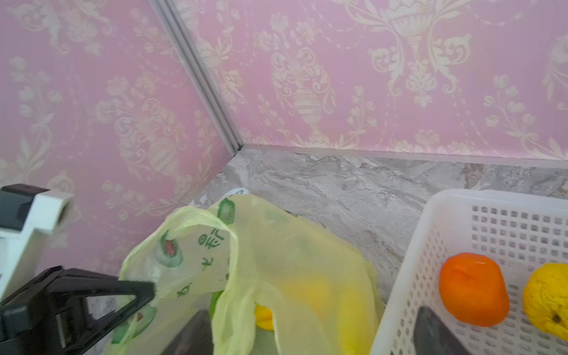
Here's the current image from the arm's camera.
depth to the spot at pixel <466, 91> = 0.507 m.
depth to the spot at pixel <110, 229> = 0.765 m.
depth to the spot at pixel <196, 71> = 0.865 m.
depth to the spot at pixel <478, 259> = 0.342 m.
depth to the spot at pixel <466, 310> = 0.332 m.
depth to the spot at pixel <479, 187> = 0.501 m.
distance from the spot at pixel <110, 229> to the spot at pixel <478, 259> = 0.757 m.
depth at the spot at pixel <291, 2> = 0.592 m.
